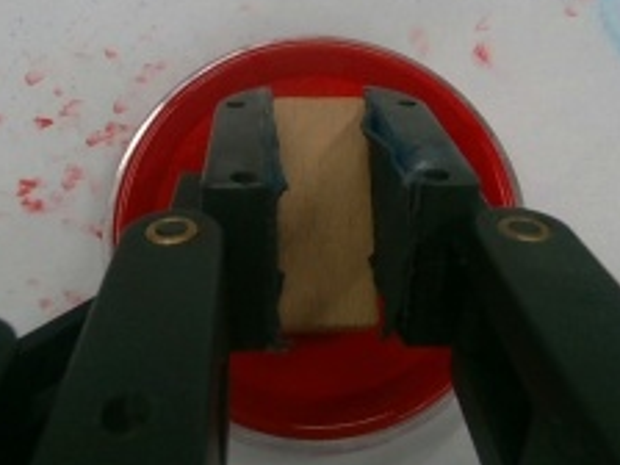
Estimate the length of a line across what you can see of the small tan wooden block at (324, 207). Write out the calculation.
True size ≈ 4.3 cm
Edge pixels: (322, 97), (328, 329)
Apparent size = √((328 - 322)² + (329 - 97)²) = 232 px
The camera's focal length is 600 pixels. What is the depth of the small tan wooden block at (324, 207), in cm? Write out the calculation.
Distance from the camera = focal length × true size / apparent size = 600 × 4.3 / 232 = 11.1 cm
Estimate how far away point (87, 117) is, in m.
0.135
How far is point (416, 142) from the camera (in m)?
0.092
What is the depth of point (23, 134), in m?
0.135
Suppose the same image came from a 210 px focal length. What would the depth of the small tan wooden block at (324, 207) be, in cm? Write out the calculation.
Distance from the camera = focal length × true size / apparent size = 210 × 4.3 / 232 = 3.9 cm
